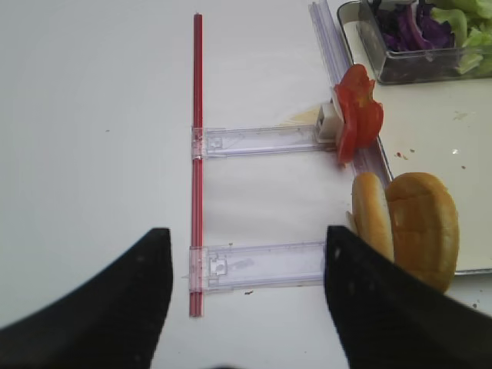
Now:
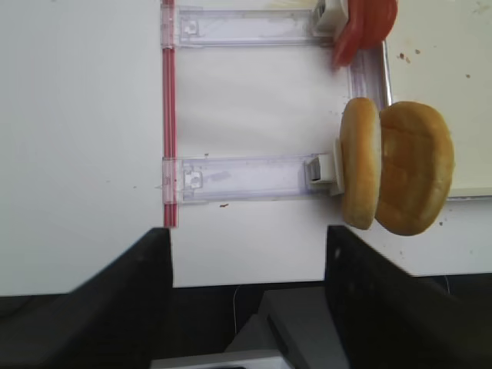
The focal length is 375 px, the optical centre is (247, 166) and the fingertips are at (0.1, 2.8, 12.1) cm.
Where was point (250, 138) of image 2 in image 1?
[271, 228]
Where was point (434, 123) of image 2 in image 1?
[430, 181]
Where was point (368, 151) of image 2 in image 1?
[375, 207]
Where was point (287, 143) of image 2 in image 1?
[303, 231]
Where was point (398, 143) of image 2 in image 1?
[405, 210]
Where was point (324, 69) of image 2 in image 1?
[331, 168]
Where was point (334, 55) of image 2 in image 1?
[337, 155]
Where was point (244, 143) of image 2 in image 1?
[265, 232]
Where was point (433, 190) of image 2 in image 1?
[443, 238]
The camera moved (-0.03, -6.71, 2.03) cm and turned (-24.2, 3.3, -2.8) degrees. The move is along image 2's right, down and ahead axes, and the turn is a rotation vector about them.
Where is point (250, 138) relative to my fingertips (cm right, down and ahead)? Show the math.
Match in image 1: (271, 228)
Lens distortion: small
Corrected for the turn = (271, 228) rotated by (24.2, -3.3, 2.8) degrees = (250, 67)
Shift in y = 67 - 138 = -71 px
Pixels from centre = 67 - 166 = -99 px
Depth = (focal length * move down - pixels from centre * move ahead) / shift = (375 * (-6.71) - (-99) * 2.03) / (-71) = (-2516.25 - (-200.97)) / (-71) = -2315.28 / (-71) = 32.6 cm
Right of the camera = (x - centre x) * depth / focal length = (250 - 247) * 32.6 / 375 = 0.3 cm
Down from the camera = (y - centre y) * depth / focal length = (138 - 166) * 32.6 / 375 = -2.4 cm
Offset = (right, down, depth) - fingertips = (0.3, -2.4, 32.6) - (0.1, 2.8, 12.1) = (0.2, -5.2, 20.5) cm
Would the fingertips close on that exact spot? no
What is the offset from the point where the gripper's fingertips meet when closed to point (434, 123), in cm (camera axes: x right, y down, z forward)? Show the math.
Match in image 1: (430, 181)
Lens distortion: small
Corrected for the turn = (430, 181) rotated by (24.2, -3.3, 2.8) degrees = (418, 26)
Shift in y = 26 - 123 = -97 px
Pixels from centre = 26 - 166 = -140 px
Depth = (focal length * move down - pixels from centre * move ahead) / shift = (375 * (-6.71) - (-140) * 2.03) / (-97) = (-2516.25 - (-284.2)) / (-97) = -2232.05 / (-97) = 23.0 cm
Right of the camera = (x - centre x) * depth / focal length = (434 - 247) * 23.0 / 375 = 11.5 cm
Down from the camera = (y - centre y) * depth / focal length = (123 - 166) * 23.0 / 375 = -2.6 cm
Offset = (right, down, depth) - fingertips = (11.5, -2.6, 23.0) - (0.1, 2.8, 12.1) = (11.4, -5.4, 10.9) cm
Would the fingertips close on that exact spot? no
